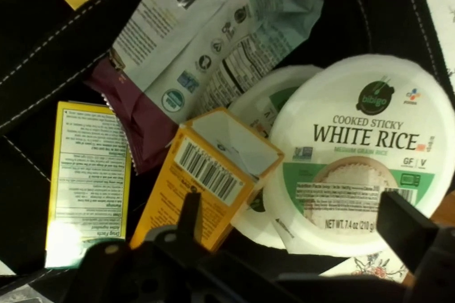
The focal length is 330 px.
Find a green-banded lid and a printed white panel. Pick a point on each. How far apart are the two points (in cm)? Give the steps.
Green-banded lid: at (362, 134), depth ≈ 21.4 cm
Printed white panel: at (89, 179), depth ≈ 21.0 cm
Offset across the image ≈ 17.8 cm
Depth offset = 21.4 − 21.0 = 0.4 cm
Total distance = √(offset across the image² + depth offset²) = √(17.8² + 0.4²) = 17.8 cm
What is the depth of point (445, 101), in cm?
21.1
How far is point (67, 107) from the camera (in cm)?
20.5
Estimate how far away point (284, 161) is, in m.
0.209
